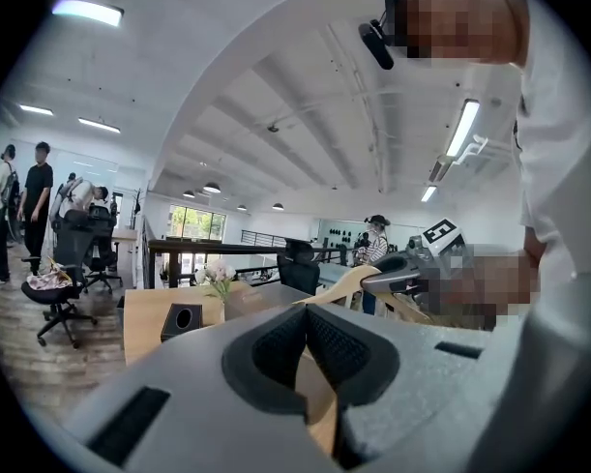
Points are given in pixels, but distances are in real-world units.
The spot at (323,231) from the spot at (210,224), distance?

545 centimetres

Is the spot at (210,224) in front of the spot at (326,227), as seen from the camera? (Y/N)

N

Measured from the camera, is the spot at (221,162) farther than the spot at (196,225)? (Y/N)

N

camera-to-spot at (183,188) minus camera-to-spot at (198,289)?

465 centimetres

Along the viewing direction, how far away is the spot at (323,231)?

584 centimetres

